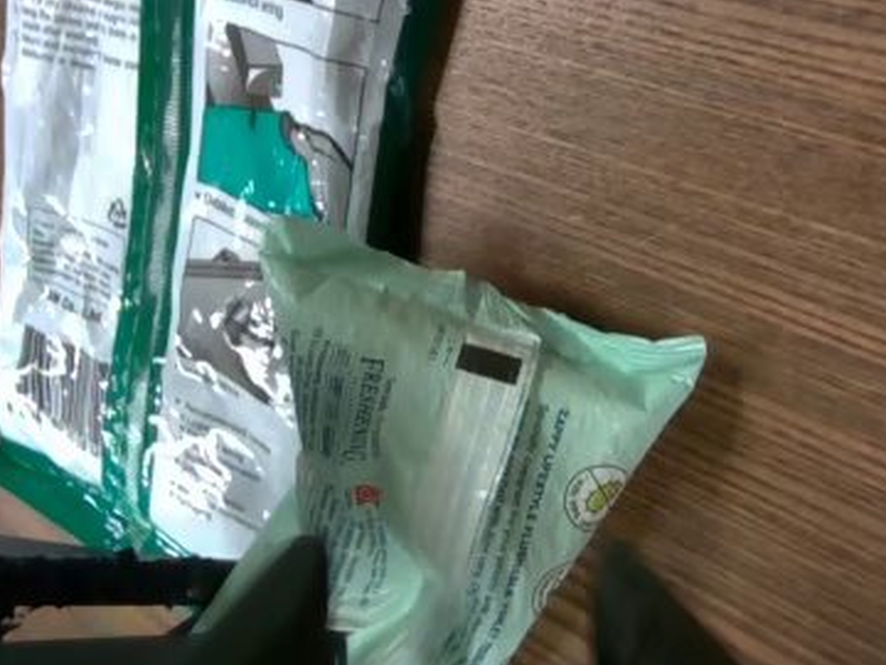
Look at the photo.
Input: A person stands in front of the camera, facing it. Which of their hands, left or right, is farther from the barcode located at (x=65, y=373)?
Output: left
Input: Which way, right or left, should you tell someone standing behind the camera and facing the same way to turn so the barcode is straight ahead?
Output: left
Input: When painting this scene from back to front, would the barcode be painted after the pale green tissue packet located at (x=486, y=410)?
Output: no
